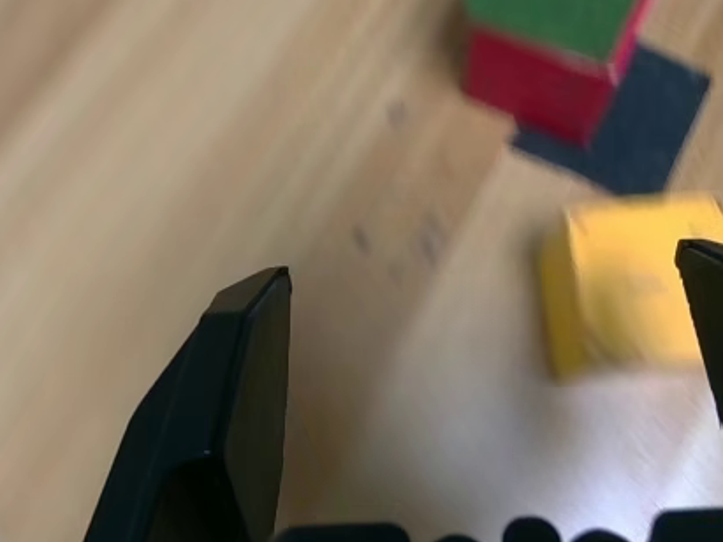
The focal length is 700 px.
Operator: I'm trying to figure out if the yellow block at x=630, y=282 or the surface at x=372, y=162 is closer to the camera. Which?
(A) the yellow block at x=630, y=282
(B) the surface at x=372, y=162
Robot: A
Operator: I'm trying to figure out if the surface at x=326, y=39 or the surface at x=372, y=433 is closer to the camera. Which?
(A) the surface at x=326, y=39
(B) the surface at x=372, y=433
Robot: B
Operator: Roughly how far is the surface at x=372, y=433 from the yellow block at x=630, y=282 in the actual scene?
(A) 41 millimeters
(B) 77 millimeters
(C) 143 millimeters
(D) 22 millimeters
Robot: B
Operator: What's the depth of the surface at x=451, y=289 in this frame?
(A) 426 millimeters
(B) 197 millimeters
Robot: B
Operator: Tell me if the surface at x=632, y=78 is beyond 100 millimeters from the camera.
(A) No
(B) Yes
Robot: B
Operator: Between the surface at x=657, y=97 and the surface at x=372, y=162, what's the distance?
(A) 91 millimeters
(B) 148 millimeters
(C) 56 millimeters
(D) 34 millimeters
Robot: A
